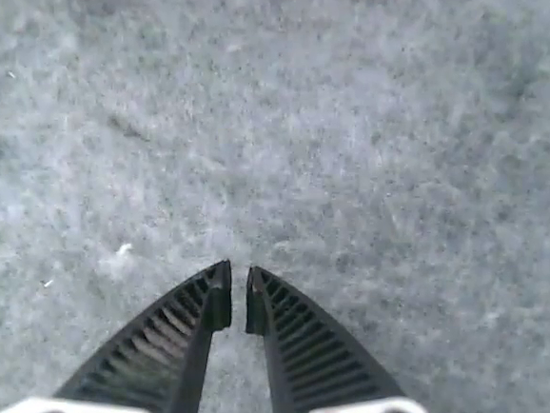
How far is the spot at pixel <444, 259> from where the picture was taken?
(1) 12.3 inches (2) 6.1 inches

(2)

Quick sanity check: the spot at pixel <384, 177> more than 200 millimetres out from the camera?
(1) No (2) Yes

(1)

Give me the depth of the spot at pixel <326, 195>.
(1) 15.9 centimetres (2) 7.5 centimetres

(1)

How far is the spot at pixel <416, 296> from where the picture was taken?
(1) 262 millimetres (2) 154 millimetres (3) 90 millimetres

(2)

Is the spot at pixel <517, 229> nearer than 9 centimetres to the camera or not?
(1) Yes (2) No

(2)

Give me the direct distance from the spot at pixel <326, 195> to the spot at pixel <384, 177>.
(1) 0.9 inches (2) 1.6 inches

(1)

